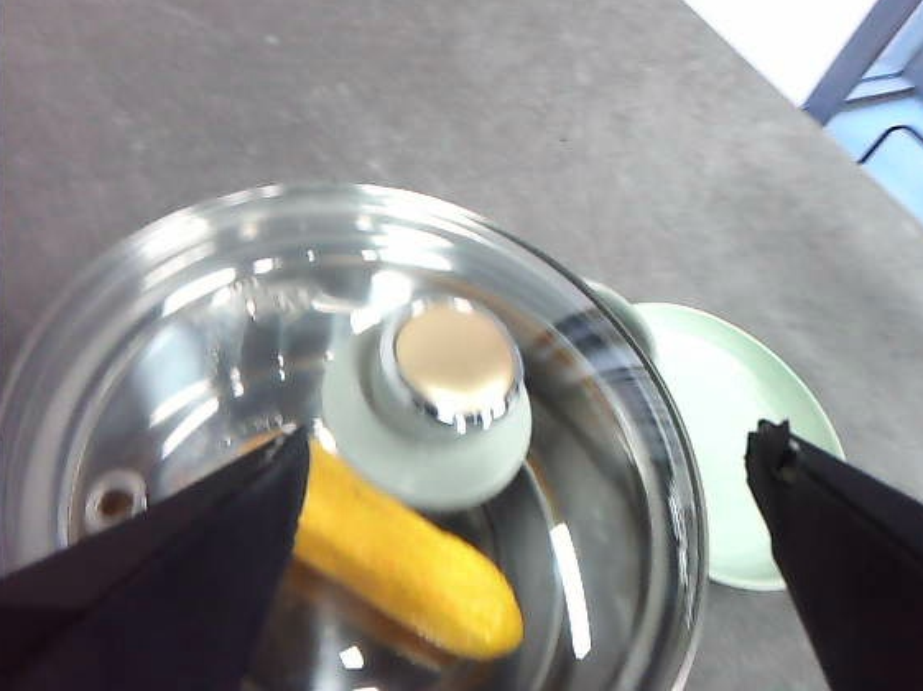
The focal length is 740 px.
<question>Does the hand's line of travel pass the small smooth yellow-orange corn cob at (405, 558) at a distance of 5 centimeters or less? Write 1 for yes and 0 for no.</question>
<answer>0</answer>
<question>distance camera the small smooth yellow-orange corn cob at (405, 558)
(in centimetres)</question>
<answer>The depth is 26.2 centimeters.</answer>
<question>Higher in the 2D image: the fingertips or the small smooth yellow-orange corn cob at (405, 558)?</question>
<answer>The fingertips are higher in the 2D image.</answer>
